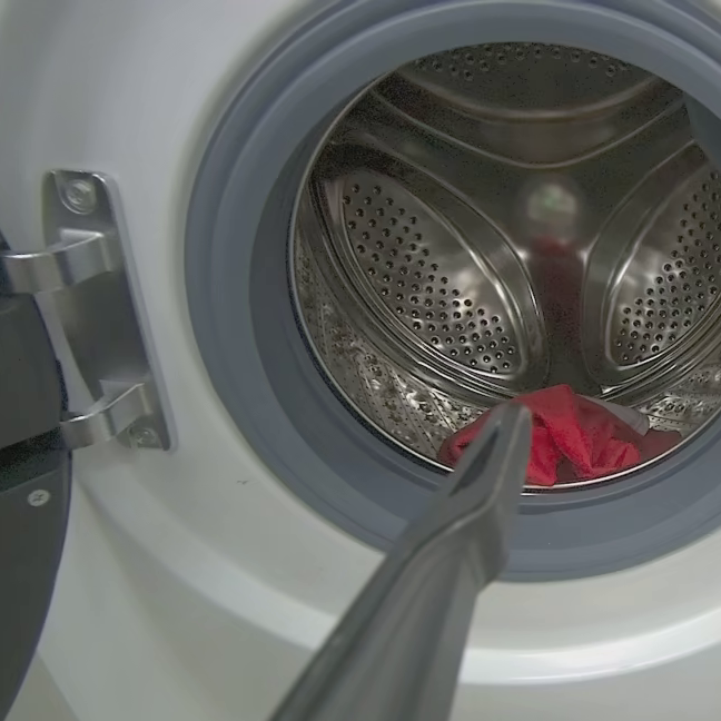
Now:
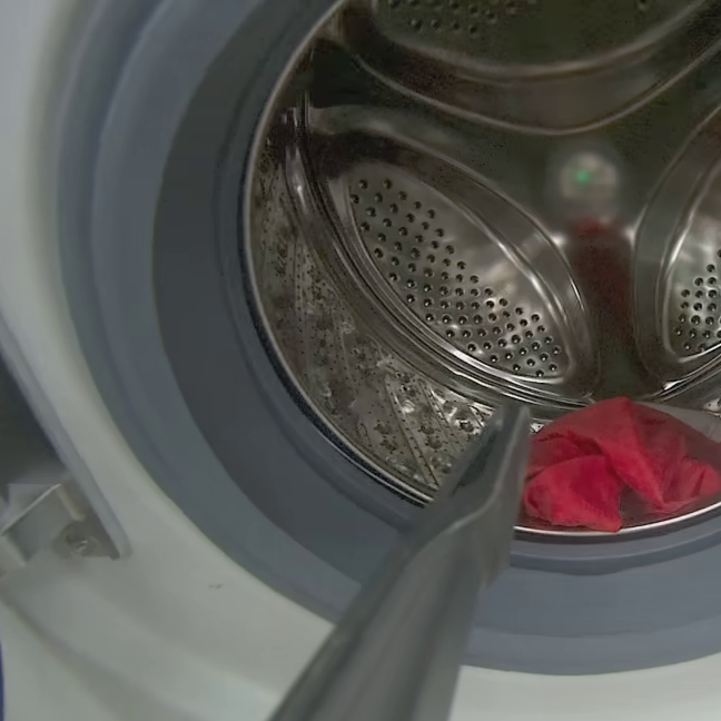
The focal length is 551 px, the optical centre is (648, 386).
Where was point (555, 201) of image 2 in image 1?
[523, 222]
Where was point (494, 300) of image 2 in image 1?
[460, 301]
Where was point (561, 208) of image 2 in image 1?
[527, 228]
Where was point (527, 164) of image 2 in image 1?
[502, 188]
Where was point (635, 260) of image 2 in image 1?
[586, 279]
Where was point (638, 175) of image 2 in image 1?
[594, 208]
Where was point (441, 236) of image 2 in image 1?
[419, 240]
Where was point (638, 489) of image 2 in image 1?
[571, 455]
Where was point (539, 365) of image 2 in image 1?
[493, 362]
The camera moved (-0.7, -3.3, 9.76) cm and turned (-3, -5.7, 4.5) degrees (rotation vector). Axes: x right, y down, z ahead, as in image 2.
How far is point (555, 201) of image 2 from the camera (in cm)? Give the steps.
Same point in image 1: (523, 222)
Lens distortion: small
Without the rotation = (523, 222) rotated by (3, 5.7, -4.5) degrees = (564, 202)
Parallax in x = 564 - 555 = 9 px, too small to triangulate
Depth ≈ 52.8 cm
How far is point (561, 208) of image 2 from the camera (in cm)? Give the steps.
Same point in image 1: (527, 228)
Lens distortion: small
Without the rotation = (527, 228) rotated by (3, 5.7, -4.5) degrees = (569, 207)
Parallax in x = 569 - 561 = 8 px, too small to triangulate
Depth ≈ 53.1 cm
